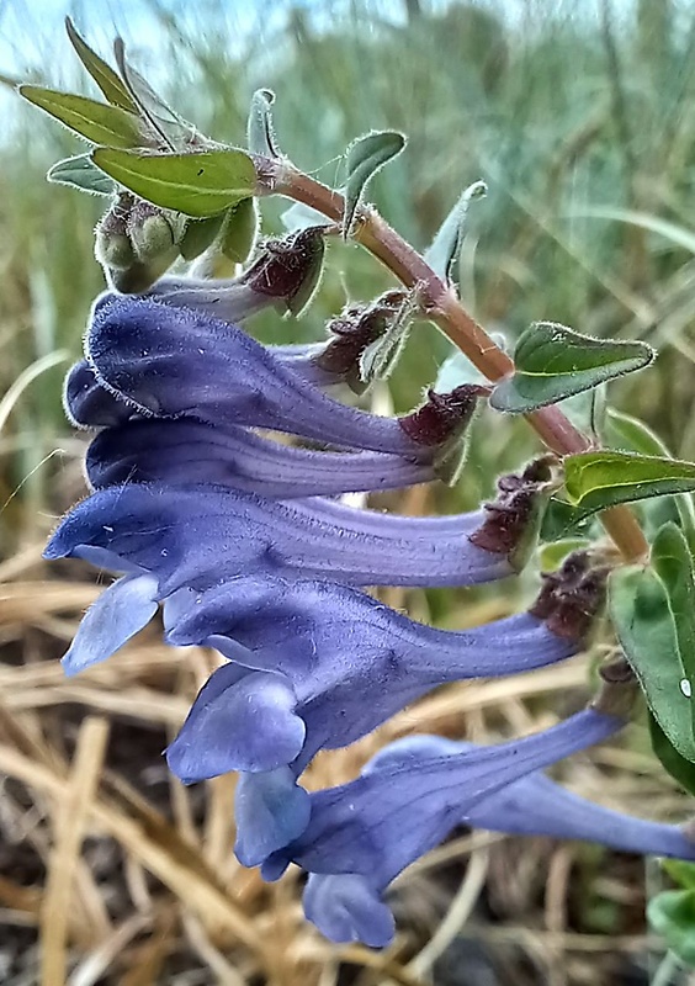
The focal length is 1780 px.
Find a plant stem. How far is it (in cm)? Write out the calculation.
Position in the image: (447, 321)
Edge pixels: (266, 158), (647, 550)
Apparent span = √((647 − 266)² + (550 − 158)²) = 547 px
Actual span ≈ 2.8 cm
Distance from the camera = focal length × actual span ÷ apparent span = 1780 × 2.8 ÷ 547 = 9.1 cm
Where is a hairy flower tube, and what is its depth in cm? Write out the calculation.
Position in the image: (328, 679)
Edge pixels: (169, 749), (601, 594)
Apparent span = √((601 − 169)² + (749 − 594)²) = 459 px
Actual span ≈ 2.2 cm
Distance from the camera = focal length × actual span ÷ apparent span = 1780 × 2.2 ÷ 459 = 8.5 cm
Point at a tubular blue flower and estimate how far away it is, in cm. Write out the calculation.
Position in the image: (268, 539)
Edge pixels: (60, 524), (508, 561)
Apparent span = √((508 − 60)² + (561 − 524)²) = 450 px
Actual span ≈ 2.3 cm
Distance from the camera = focal length × actual span ÷ apparent span = 1780 × 2.3 ÷ 450 = 9.1 cm
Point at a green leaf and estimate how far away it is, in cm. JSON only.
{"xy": [563, 366], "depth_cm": 8.6}
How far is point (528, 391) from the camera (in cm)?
8.7
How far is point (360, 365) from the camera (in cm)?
9.0
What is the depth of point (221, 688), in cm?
8.4
